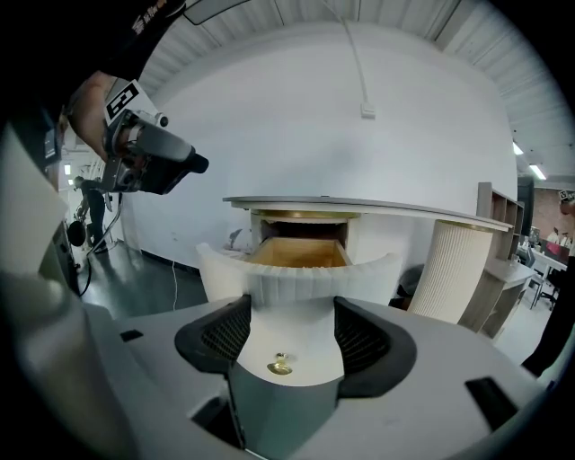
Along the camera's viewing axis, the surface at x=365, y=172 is 66 centimeters out.
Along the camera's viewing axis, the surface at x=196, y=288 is 96 centimeters out.
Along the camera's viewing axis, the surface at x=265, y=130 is 75 centimeters out.
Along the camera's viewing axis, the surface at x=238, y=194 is 88 centimeters out.
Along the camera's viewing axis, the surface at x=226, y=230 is 96 centimeters out.
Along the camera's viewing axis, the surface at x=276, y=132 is 74 centimeters out.
